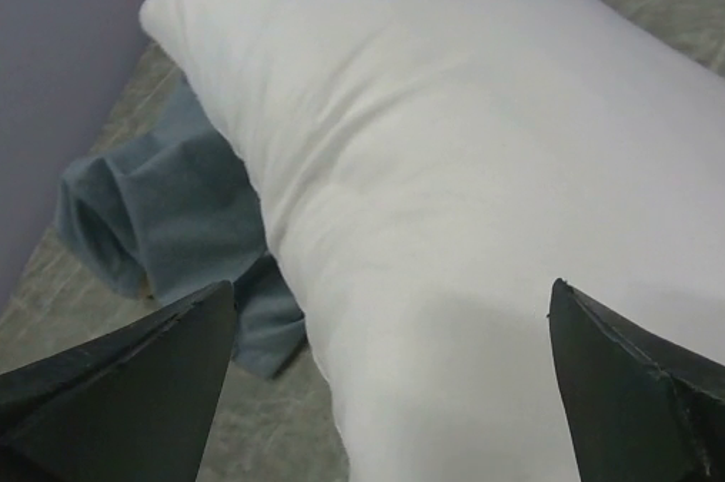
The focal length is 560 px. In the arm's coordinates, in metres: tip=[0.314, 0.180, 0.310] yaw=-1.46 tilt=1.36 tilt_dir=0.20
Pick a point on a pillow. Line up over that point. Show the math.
Pillow: pixel (484, 174)
Spot straight below the gripper: (469, 354)
Offset right in the image ≈ 0.010 m
Offset up in the image ≈ 0.072 m
Image right, in the arm's axes = (cos(yaw), sin(yaw)) = (cos(-1.46), sin(-1.46)) = (0.111, -0.994)
Image up, in the arm's axes = (-sin(yaw), cos(yaw)) = (0.994, 0.111)
Move = offset right × image right + offset up × image up = 0.010 × (0.111, -0.994) + 0.072 × (0.994, 0.111) = (0.073, -0.002) m
Target = tip + move = (0.314, 0.180) + (0.073, -0.002) = (0.387, 0.178) m
Distance to move = √(0.073² + (-0.002)²) = 0.073 m
Lined up already (within 0.02 m)? 0.073 ≥ 0.02, so no
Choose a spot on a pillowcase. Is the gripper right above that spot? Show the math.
Pillowcase: pixel (157, 217)
Spot straight below the gripper: (469, 354)
Offset right in the image ≈ -0.291 m
Offset up in the image ≈ 0.162 m
Image right, in the arm's axes = (cos(yaw), sin(yaw)) = (cos(-1.46), sin(-1.46)) = (0.111, -0.994)
Image up, in the arm's axes = (-sin(yaw), cos(yaw)) = (0.994, 0.111)
Move = offset right × image right + offset up × image up = -0.291 × (0.111, -0.994) + 0.162 × (0.994, 0.111) = (0.129, 0.307) m
Target = tip + move = (0.314, 0.180) + (0.129, 0.307) = (0.443, 0.487) m
Distance to move = √(0.129² + 0.307²) = 0.333 m
Lined up (within 0.02 m)? 0.333 ≥ 0.02, so no
